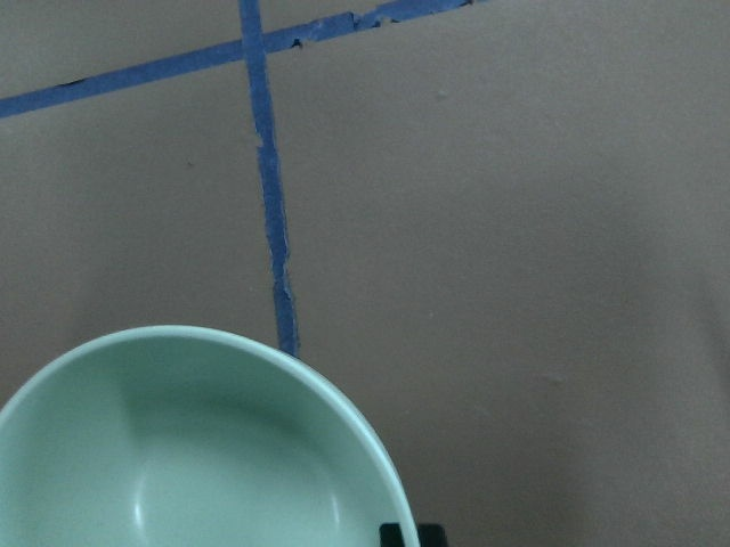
[request] So how far away from us is the spot at pixel [619, 188] in this picture?
[1] 20.9 cm
[2] 11.7 cm
[reply] 1
[request] Of the spot at pixel [168, 145] and the spot at pixel [676, 474], which one is farther from the camera?
[1] the spot at pixel [168, 145]
[2] the spot at pixel [676, 474]
[reply] 1
[request] Guess how far the spot at pixel [382, 440] is from the lens.
[1] 22.1 cm
[2] 46.6 cm
[3] 98.2 cm
[reply] 1
[request] Now find how far the spot at pixel [382, 440] is from the spot at pixel [168, 145].
[1] 11.4 cm
[2] 16.6 cm
[reply] 2
[request] Looking at this photo, what's the depth of the spot at pixel [309, 237]?
[1] 43.0 cm
[2] 23.2 cm
[reply] 2
